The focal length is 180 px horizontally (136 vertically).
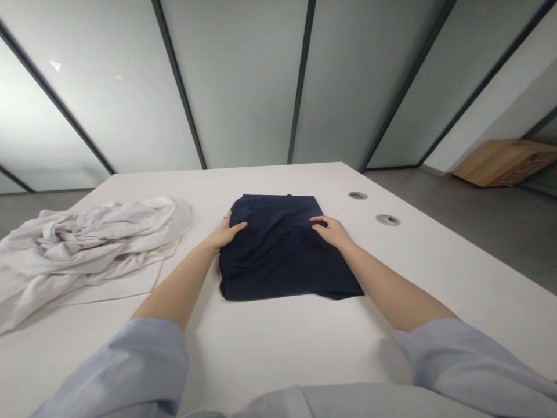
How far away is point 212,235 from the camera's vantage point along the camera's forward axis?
0.41 metres

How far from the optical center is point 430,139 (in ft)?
8.20

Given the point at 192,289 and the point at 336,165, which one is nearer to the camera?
the point at 192,289

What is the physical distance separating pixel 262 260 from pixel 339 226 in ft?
0.72

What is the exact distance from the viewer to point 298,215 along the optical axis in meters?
0.57

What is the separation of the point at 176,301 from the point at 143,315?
50 mm

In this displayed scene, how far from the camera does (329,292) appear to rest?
0.38 m

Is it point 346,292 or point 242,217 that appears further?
point 242,217

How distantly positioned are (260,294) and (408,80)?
2526 millimetres

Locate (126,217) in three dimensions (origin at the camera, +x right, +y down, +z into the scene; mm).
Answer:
(-377, 28, 404)

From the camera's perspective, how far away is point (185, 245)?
468 millimetres

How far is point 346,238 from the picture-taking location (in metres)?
0.45

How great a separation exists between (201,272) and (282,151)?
78.43 inches

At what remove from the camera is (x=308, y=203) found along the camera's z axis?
649 millimetres

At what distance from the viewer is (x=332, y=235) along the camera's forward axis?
0.46 m

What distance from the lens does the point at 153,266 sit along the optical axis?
0.40m

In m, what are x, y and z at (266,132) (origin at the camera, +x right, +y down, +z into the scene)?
(-0.129, -1.035, 1.848)

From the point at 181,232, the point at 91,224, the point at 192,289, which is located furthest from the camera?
the point at 181,232

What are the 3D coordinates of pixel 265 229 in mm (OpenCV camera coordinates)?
(-37, 76, 500)

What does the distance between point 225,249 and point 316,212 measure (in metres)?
0.32

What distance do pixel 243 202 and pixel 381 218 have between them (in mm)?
450

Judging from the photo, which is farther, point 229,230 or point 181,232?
point 181,232

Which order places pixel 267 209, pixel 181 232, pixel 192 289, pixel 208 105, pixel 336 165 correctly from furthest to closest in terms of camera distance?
pixel 208 105 → pixel 336 165 → pixel 267 209 → pixel 181 232 → pixel 192 289
